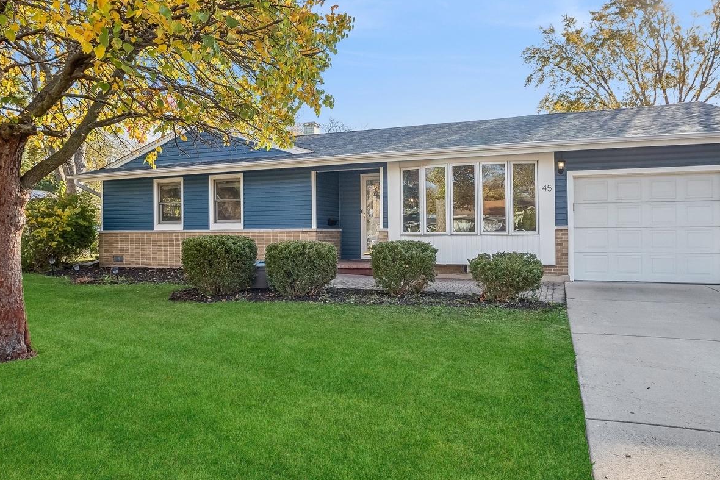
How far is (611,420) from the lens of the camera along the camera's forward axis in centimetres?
306

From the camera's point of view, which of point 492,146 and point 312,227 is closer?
point 492,146

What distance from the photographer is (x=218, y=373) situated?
399 centimetres

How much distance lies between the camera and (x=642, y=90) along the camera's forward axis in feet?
70.3

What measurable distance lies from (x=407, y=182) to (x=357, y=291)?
323cm

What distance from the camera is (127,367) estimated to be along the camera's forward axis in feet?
13.7

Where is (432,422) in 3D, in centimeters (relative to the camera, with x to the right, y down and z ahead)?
(47, 118, 299)

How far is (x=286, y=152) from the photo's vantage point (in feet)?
37.5

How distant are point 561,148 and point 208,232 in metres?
8.78

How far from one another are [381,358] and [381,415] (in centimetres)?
124

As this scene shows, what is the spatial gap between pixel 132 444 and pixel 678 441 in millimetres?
3276

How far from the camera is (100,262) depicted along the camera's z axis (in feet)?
42.5

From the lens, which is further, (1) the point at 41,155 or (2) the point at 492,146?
(1) the point at 41,155

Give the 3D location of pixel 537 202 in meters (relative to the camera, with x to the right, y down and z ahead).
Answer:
(3.60, -0.77, 9.23)

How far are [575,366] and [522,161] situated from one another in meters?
6.07

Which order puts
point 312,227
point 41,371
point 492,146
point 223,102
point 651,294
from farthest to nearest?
point 312,227, point 492,146, point 651,294, point 223,102, point 41,371

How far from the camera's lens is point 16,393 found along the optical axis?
3578 mm

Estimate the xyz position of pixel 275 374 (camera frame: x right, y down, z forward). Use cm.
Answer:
(-73, 116, 396)

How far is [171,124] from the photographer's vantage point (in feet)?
17.6

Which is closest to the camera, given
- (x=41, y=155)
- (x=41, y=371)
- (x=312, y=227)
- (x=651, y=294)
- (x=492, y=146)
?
(x=41, y=371)

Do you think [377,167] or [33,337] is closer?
[33,337]

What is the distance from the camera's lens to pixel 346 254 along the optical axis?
1268 centimetres

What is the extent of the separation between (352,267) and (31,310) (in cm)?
644
